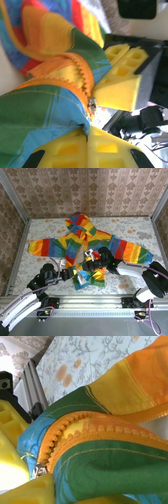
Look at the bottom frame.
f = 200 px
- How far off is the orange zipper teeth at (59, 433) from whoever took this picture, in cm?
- About 9.5 centimetres.
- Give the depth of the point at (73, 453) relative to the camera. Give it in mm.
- About 76 millimetres.
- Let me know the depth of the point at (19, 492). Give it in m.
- About 0.072 metres.
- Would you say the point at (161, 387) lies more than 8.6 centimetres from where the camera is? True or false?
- True.
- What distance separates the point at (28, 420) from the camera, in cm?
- About 13.7 centimetres.
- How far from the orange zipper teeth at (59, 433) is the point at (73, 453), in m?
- About 0.022 metres.
